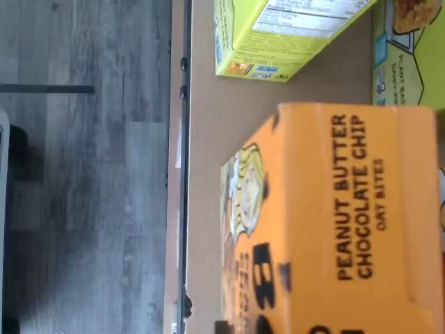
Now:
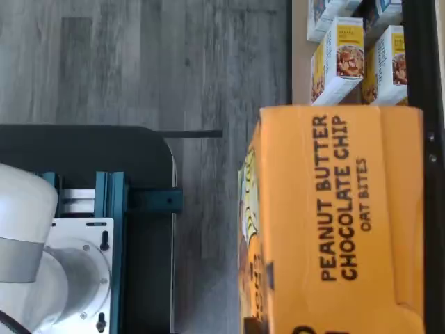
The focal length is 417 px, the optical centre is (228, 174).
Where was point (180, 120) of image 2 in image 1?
[44, 72]
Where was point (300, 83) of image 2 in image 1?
[179, 35]
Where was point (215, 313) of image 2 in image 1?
[80, 288]
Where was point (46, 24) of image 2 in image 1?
out of view
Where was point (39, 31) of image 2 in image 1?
out of view
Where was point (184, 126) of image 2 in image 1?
[49, 79]
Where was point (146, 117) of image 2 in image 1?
[3, 67]
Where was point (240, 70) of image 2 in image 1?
[117, 18]
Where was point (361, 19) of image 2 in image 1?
out of view
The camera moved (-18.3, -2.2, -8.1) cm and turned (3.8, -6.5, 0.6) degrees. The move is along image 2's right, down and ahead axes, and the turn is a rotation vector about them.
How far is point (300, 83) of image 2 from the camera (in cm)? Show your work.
Same point in image 1: (179, 35)
Lens distortion: small
Corrected for the turn = (179, 35) rotated by (-3.8, 6.5, -0.6) degrees = (226, 66)
Shift in x = 226 - 300 = -74 px
Pixels from centre = 226 - 228 = -2 px
Depth = (focal length * move right - pixels from centre * move ahead) / shift = (417 * (-18.3) - (-2) * (-8.1)) / (-74) = (-7631.1 - 16.2) / (-74) = -7647.3 / (-74) = 103.3 cm
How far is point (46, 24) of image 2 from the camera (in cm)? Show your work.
Same point in image 1: out of view, so can't triangulate
Depth ~ 113.9 cm
